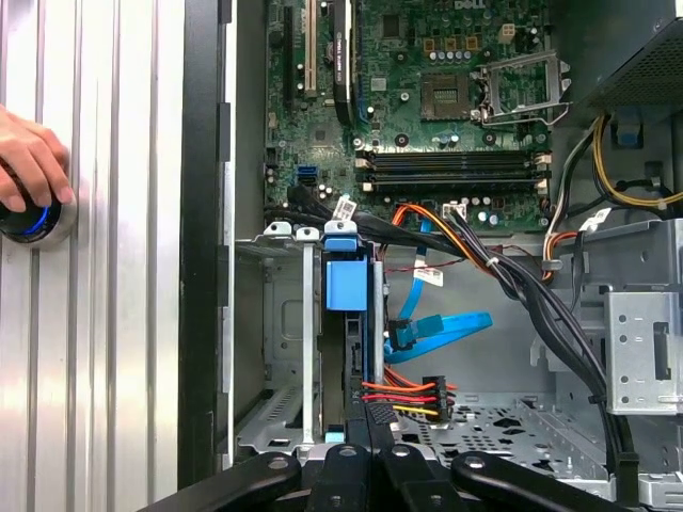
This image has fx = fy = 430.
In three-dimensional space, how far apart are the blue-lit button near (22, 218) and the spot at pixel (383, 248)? 12.6 inches.
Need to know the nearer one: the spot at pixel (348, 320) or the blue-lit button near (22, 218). The spot at pixel (348, 320).
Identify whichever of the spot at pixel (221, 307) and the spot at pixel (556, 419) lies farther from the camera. The spot at pixel (556, 419).
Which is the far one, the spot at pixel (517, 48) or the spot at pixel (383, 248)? The spot at pixel (517, 48).
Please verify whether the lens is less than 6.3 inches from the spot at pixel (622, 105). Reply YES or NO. NO.
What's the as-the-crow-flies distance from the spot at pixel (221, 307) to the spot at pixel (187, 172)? 2.8 inches.
